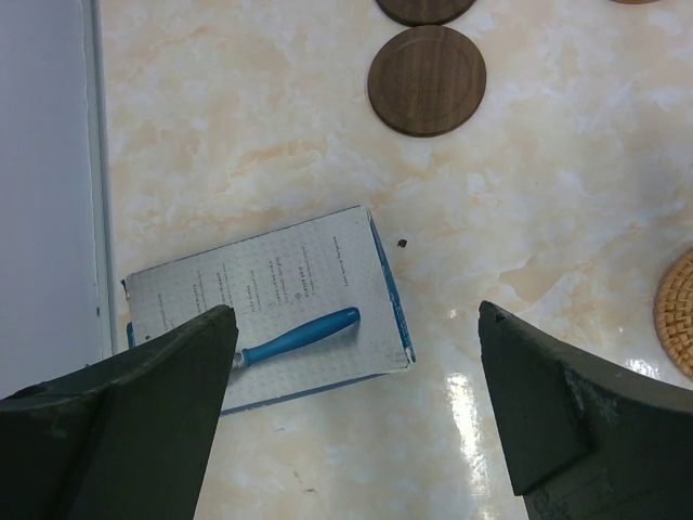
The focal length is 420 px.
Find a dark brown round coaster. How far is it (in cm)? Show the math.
Pixel: (427, 76)
Edge pixels: (368, 81), (485, 81)
Span in the image = 485 - 368 = 117 px
Actual span ~ 8.9 cm
Depth = focal length * actual span / span in the image = 420 * 8.9 / 117 = 31.9 cm
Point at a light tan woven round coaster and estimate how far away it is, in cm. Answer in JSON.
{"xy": [675, 295], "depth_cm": 27.8}
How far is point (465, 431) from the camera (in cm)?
29.3
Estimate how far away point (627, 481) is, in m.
0.066
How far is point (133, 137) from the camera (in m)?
0.364
